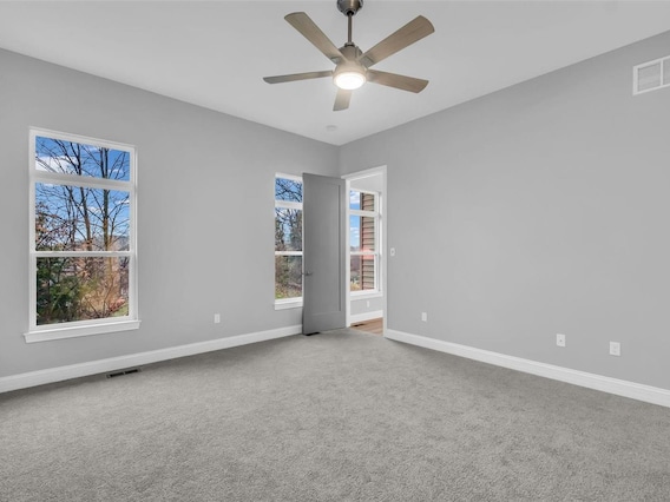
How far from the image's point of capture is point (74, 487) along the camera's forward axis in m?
1.88

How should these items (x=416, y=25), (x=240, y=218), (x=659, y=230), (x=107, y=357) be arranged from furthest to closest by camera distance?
(x=240, y=218), (x=107, y=357), (x=659, y=230), (x=416, y=25)

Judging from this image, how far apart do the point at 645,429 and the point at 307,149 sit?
480cm

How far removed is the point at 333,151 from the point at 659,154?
4.05 m

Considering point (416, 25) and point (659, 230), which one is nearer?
point (416, 25)

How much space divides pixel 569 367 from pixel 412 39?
123 inches

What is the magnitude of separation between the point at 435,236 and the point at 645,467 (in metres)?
2.86

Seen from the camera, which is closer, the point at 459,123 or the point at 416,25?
the point at 416,25

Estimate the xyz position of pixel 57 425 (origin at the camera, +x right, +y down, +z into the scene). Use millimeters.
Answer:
(-1935, 1221, 2533)

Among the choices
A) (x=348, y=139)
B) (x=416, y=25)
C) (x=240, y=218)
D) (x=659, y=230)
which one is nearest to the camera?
(x=416, y=25)

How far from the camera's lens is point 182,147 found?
4.17 m

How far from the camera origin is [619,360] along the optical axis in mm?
3002

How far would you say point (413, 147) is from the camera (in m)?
4.69

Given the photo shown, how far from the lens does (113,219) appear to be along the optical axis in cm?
381

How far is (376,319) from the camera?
634 cm

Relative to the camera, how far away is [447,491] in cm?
181

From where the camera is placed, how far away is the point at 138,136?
12.7 ft

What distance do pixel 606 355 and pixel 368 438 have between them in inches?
90.2

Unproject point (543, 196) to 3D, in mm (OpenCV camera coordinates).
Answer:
(2037, -536, 3472)

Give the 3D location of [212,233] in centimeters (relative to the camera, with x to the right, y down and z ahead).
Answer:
(-149, -21, 441)

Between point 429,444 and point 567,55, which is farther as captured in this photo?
point 567,55

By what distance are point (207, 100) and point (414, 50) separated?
2.42 metres

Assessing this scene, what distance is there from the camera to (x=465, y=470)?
1.98 m
